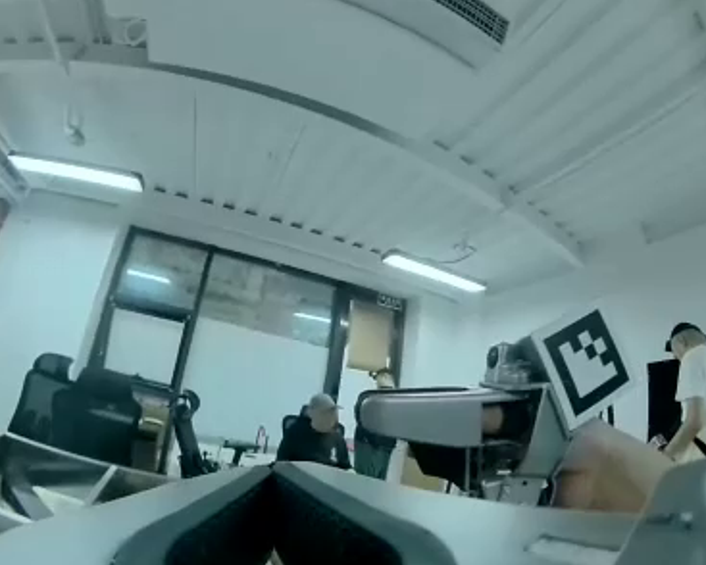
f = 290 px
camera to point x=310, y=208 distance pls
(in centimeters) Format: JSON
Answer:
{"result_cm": 268}
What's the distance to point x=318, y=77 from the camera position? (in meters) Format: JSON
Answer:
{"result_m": 1.17}
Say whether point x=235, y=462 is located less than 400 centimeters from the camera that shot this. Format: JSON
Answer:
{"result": true}
